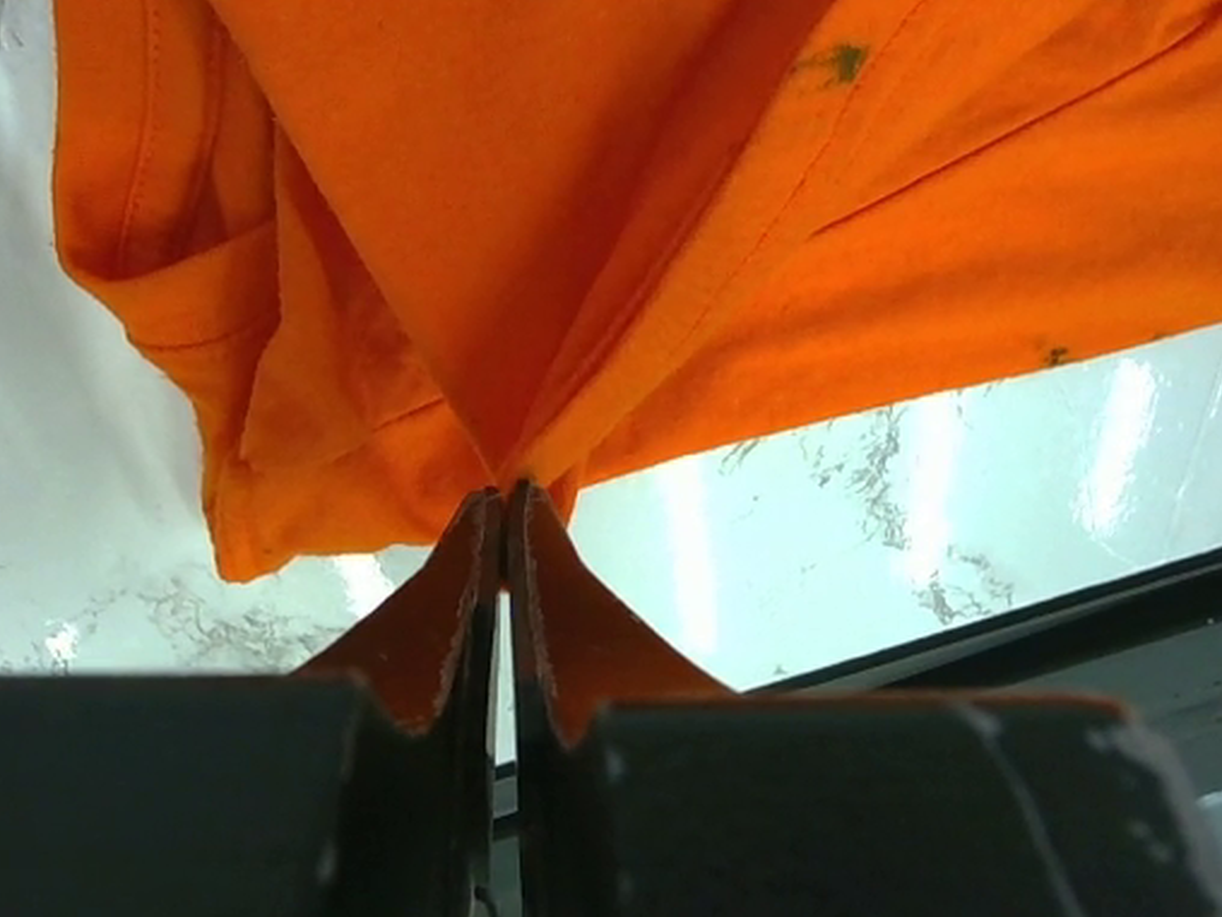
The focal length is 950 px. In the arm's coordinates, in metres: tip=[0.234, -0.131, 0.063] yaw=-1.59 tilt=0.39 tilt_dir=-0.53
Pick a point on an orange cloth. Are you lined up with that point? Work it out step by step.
Orange cloth: at (573, 148)
Where the gripper would land: (480, 435)
Offset right in the image ≈ 0.021 m
Offset up in the image ≈ 0.045 m
Image right, in the arm's axes = (cos(yaw), sin(yaw)) = (cos(-1.59), sin(-1.59)) = (-0.019, -1.000)
Image up, in the arm's axes = (-sin(yaw), cos(yaw)) = (1.000, -0.019)
Move = offset right · image right + offset up · image up = 0.021 · (-0.019, -1.000) + 0.045 · (1.000, -0.019) = (0.045, -0.022) m
Target = tip + move = (0.234, -0.131) + (0.045, -0.022) = (0.279, -0.153) m
Length of the move = √(0.045² + (-0.022)²) = 0.050 m
Lined up (within 0.02 m)? 0.050 ≥ 0.02, so no
